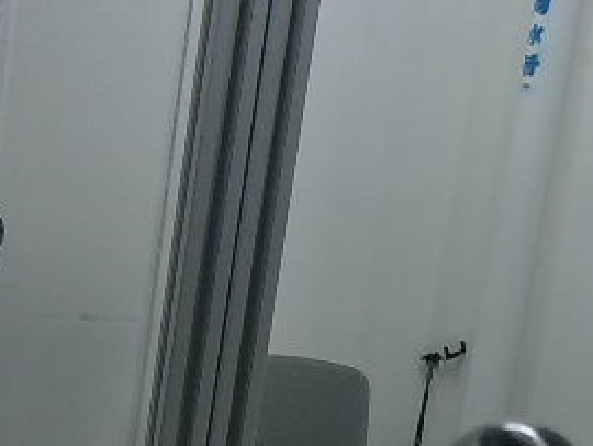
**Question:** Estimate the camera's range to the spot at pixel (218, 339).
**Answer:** about 60.0 centimeters

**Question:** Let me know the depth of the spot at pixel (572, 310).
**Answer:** about 235.1 centimeters

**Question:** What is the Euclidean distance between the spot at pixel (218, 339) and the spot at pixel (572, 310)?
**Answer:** about 188.9 centimeters

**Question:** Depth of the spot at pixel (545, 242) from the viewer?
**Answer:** about 247.3 centimeters

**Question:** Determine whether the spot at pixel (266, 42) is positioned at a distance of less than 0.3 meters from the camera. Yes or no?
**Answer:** no

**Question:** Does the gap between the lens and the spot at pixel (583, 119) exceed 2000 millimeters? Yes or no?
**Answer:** yes

